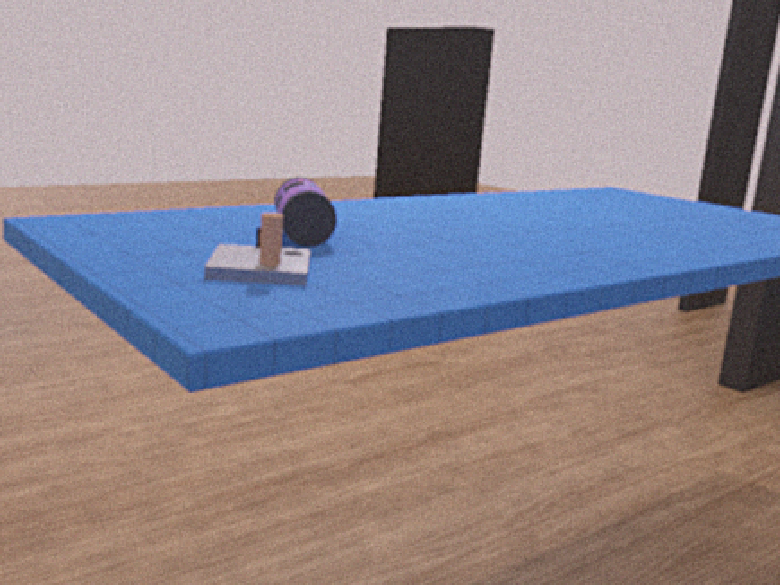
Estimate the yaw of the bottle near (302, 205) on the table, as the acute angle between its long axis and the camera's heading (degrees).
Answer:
13°
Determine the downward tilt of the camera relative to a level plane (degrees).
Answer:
15°
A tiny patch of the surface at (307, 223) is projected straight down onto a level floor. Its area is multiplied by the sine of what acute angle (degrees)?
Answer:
0°
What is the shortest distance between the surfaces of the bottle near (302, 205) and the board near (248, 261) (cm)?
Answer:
7 cm
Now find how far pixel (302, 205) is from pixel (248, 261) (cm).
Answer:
15 cm
